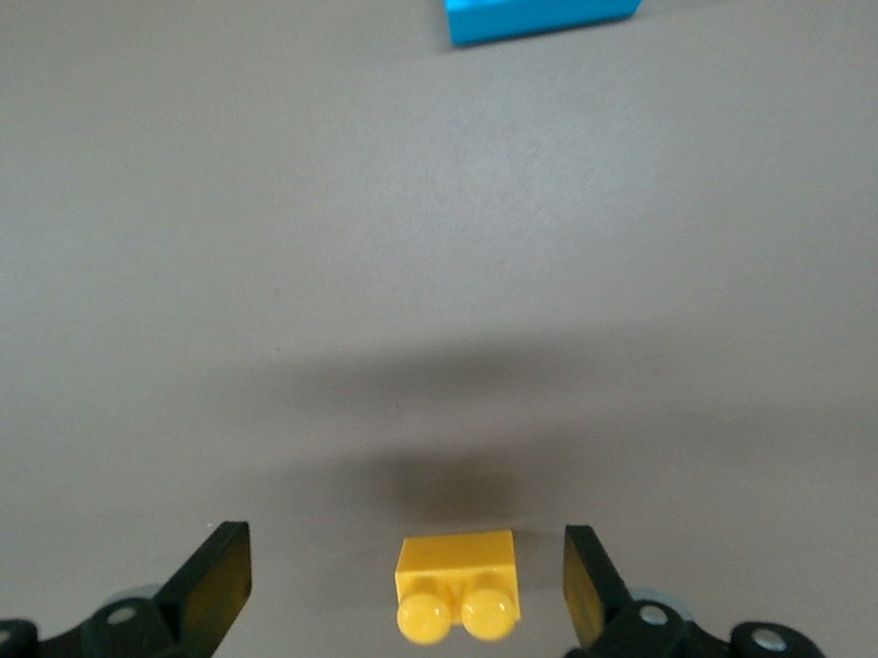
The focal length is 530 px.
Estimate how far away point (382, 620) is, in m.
0.312
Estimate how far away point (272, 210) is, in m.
0.285
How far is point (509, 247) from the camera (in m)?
0.282
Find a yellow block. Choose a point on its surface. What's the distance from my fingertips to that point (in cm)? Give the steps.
Where the fingertips would meet: at (409, 535), depth ≈ 16.4 cm
Yellow block: at (456, 579), depth ≈ 26.6 cm
Forward = object depth - fingertip depth = 26.6 - 16.4 = 10.2 cm
Right of the fingertips ≈ 1.7 cm
Down from the fingertips ≈ 6.1 cm
Total distance = sqrt(forward^2 + right^2 + down^2) = sqrt(10.2^2 + 1.7^2 + 6.1^2) = 12.0 cm
